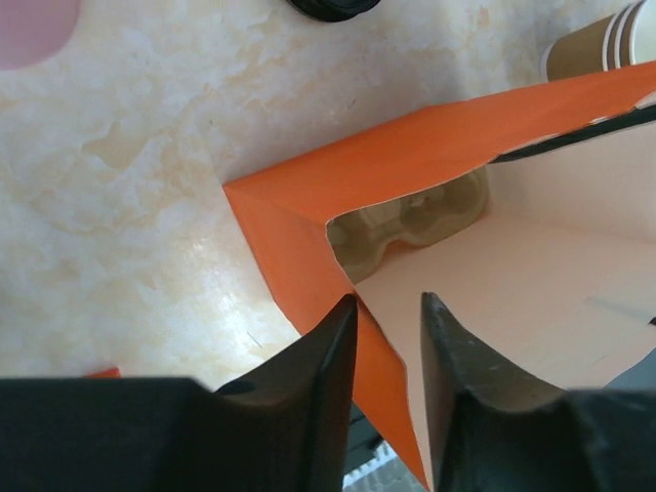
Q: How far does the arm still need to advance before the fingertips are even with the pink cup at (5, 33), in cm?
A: To be level with the pink cup at (5, 33), the gripper must still advance 19.8 centimeters.
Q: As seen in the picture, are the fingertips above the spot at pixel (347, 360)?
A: Yes.
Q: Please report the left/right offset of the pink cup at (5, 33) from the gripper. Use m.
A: To be in line with the pink cup at (5, 33), the fingertips should slide 0.241 meters to the left.
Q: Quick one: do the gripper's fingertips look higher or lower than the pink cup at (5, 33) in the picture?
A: The gripper's fingertips are lower in the picture.
